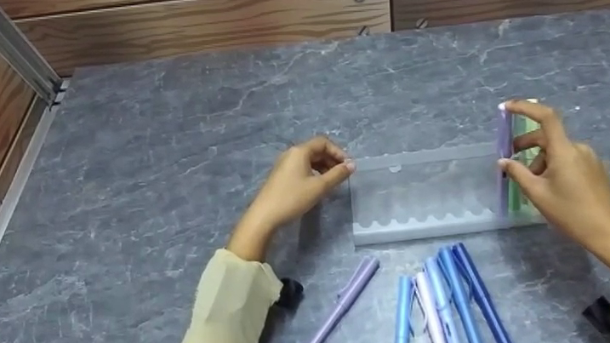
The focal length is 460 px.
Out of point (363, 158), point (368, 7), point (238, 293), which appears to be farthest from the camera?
point (368, 7)

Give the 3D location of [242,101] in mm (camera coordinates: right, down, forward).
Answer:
(-94, -106, 702)

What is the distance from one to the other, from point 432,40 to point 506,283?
0.391m

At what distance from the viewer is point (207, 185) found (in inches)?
24.82

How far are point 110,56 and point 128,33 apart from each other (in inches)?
2.80

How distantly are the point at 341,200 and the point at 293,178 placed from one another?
12.2cm

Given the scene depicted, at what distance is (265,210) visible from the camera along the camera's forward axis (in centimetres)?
46.5

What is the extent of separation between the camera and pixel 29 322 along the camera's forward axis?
1.881 feet

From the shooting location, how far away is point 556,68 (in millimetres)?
628

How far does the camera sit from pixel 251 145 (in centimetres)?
65.2

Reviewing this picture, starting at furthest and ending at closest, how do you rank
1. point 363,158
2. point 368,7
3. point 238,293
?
point 368,7 > point 363,158 > point 238,293

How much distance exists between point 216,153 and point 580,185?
457 mm

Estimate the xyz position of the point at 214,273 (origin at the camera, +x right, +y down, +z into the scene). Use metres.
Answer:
(-0.084, 0.095, 0.446)

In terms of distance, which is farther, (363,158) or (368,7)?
(368,7)

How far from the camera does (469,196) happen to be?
0.547 metres

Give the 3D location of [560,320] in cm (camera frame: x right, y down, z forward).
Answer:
(25.9, 15.1, 45.8)

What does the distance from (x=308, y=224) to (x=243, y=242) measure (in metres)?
0.127

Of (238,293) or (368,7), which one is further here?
(368,7)

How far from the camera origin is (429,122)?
0.618m

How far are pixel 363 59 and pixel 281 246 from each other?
12.66 inches

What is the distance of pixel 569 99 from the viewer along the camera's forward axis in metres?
0.598

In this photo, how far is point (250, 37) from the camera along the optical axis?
76.1cm
